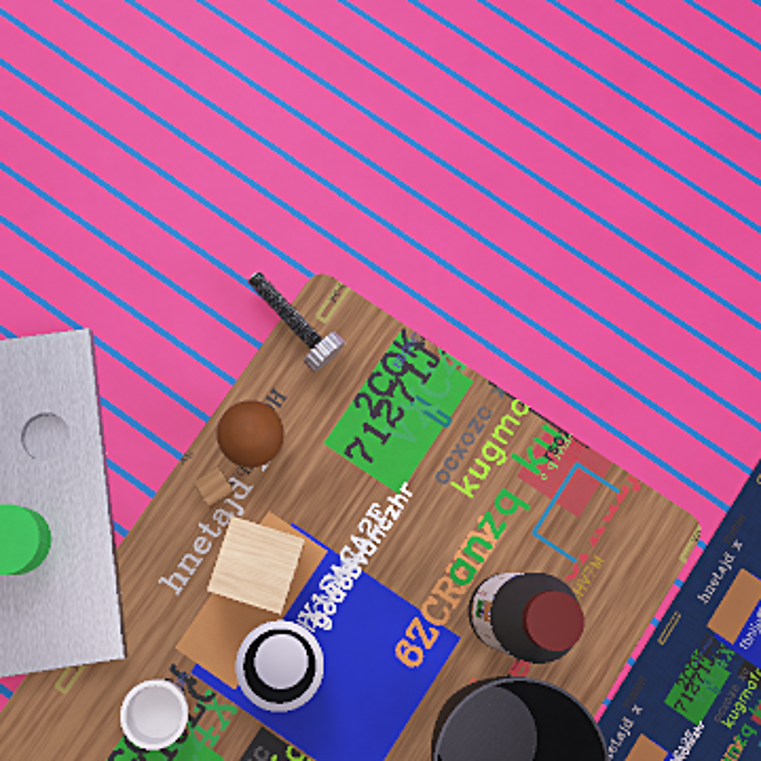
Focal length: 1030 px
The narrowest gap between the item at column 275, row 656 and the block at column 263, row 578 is 4 millimetres.
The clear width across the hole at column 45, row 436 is 31 millimetres.
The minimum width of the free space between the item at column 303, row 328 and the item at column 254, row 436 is 37 millimetres.
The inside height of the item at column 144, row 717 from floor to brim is 16 millimetres.
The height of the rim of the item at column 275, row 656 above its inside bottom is 32 millimetres.
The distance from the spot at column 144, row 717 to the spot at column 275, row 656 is 88 millimetres.
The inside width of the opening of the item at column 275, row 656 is 43 millimetres.
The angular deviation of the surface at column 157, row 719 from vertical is 90 deg.
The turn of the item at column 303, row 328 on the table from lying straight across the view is 47 deg.
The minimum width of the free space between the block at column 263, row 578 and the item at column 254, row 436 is 33 millimetres.
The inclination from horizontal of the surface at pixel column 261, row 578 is 0 deg.
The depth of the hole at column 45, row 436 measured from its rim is 8 millimetres.
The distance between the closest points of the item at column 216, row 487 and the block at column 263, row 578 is 15 millimetres.
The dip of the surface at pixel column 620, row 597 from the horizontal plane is 0 deg.
